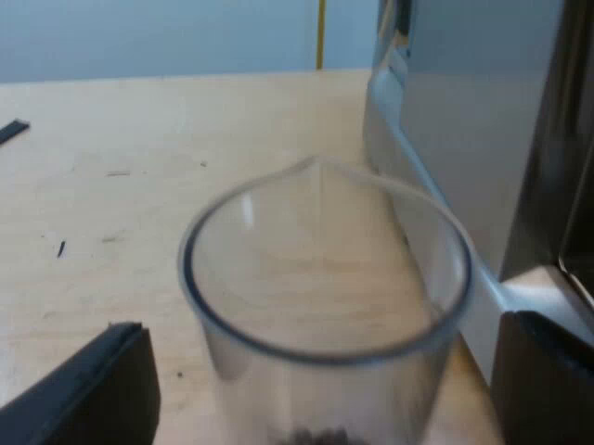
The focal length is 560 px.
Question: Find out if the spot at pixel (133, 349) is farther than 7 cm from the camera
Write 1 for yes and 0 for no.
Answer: 1

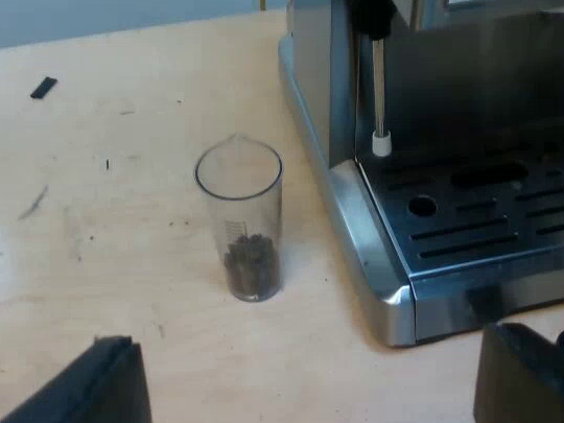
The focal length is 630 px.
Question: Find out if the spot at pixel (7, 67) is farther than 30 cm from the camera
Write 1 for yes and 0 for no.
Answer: 1

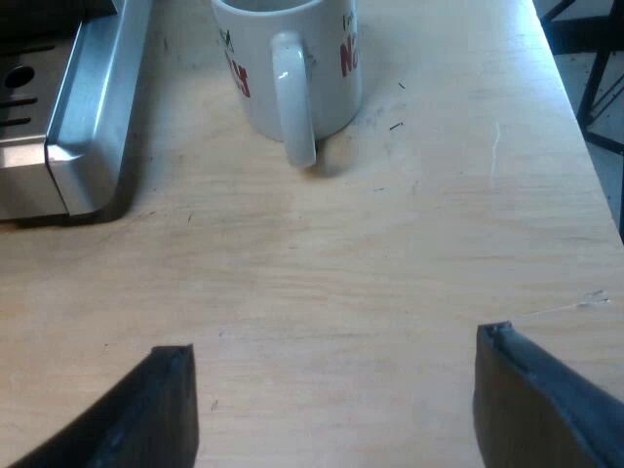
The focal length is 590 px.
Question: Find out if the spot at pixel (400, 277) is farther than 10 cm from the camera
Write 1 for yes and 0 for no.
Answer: 1

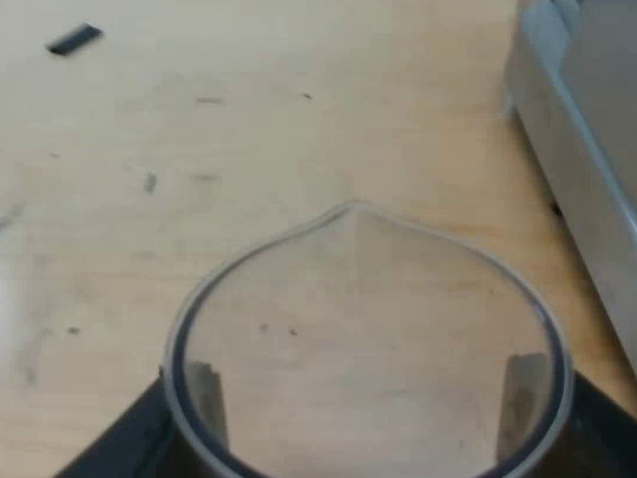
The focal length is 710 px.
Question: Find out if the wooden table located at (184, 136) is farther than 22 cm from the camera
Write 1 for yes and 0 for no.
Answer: 1

